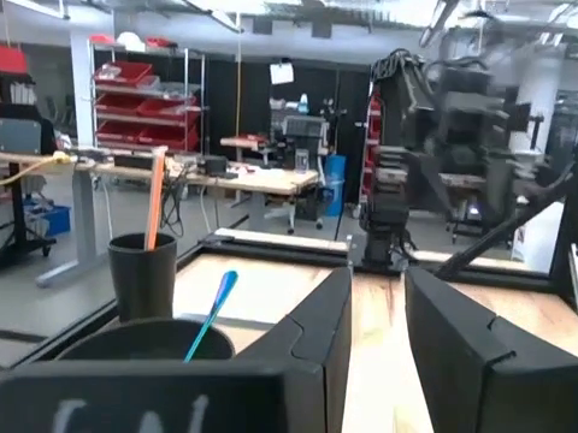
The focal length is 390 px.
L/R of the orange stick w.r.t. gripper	left
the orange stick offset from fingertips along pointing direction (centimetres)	30.3
